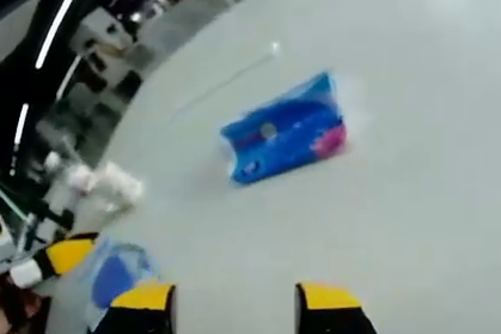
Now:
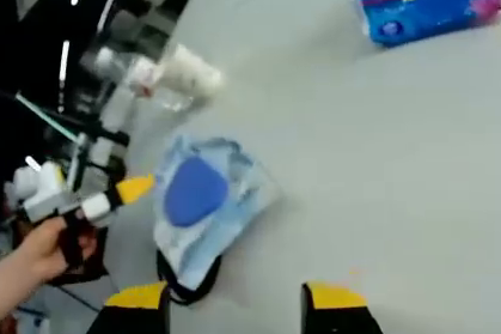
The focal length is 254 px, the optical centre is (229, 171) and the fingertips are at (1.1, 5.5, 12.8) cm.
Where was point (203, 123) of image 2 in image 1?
[124, 230]
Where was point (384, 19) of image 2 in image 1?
[248, 159]
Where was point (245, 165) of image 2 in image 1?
[146, 270]
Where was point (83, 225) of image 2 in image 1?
[21, 291]
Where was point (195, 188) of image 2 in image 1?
[114, 282]
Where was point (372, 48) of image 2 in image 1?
[238, 183]
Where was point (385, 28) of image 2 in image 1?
[246, 168]
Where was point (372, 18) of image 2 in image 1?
[239, 159]
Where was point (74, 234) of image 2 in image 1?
[15, 297]
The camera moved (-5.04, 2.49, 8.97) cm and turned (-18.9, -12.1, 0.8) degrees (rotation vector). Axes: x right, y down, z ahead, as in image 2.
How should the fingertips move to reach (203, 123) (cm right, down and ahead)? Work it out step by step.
Same point in image 1: (124, 230)
Lens distortion: too large to triangulate
Depth ~ 35.1 cm
Right of the camera = (x - centre x) * depth / focal length = (203 - 229) * 35.1 / 254 = -3.6 cm
Down from the camera = (y - centre y) * depth / focal length = (123 - 171) * 35.1 / 254 = -6.6 cm
From the fingertips = (right, down, depth) - fingertips = (-3.6, -6.6, 35.1) - (1.1, 5.5, 12.8) = (-4.7, -12.1, 22.3) cm
Between the fingers? no
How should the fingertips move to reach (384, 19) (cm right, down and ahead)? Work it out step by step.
Same point in image 1: (248, 159)
Lens distortion: too large to triangulate
Depth ~ 14.7 cm
Right of the camera ~ 12.4 cm
Down from the camera ~ -12.1 cm
From the fingertips = (right, down, depth) - fingertips = (12.4, -12.1, 14.7) - (1.1, 5.5, 12.8) = (11.3, -17.6, 1.9) cm
Between the fingers? no
